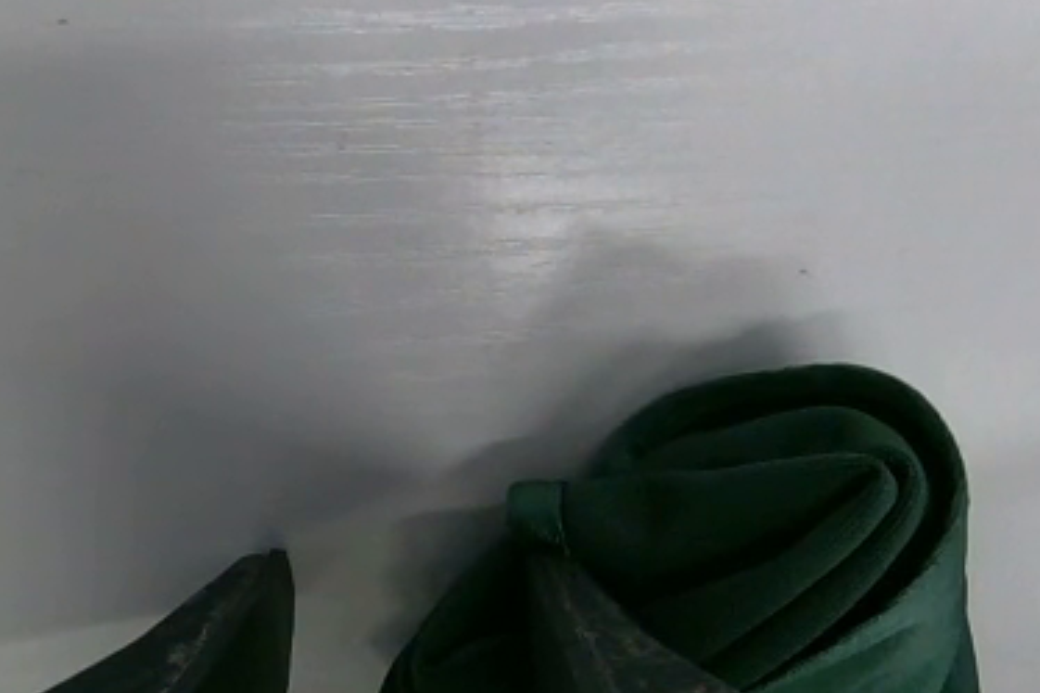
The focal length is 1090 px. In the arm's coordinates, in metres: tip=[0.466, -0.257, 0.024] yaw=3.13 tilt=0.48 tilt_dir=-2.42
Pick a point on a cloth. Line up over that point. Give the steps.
Cloth: pixel (768, 519)
Where the gripper would land: (387, 540)
Gap right in the picture ~ 0.048 m
Gap up in the picture ~ 0.005 m
Picture right, in the arm's axes = (cos(yaw), sin(yaw)) = (cos(3.13), sin(3.13)) = (-1.000, 0.012)
Picture up, in the arm's axes = (-sin(yaw), cos(yaw)) = (-0.012, -1.000)
Move = gap right * picture right + gap up * picture up = 0.048 * (-1.000, 0.012) + 0.005 * (-0.012, -1.000) = (-0.048, -0.004) m
Target = tip + move = (0.466, -0.257) + (-0.048, -0.004) = (0.418, -0.261) m
Length of the move = sqrt((-0.048)**2 + (-0.004)**2) = 0.048 m
Lined up to begin with (within 0.02 m)? 0.048 >= 0.02, so no
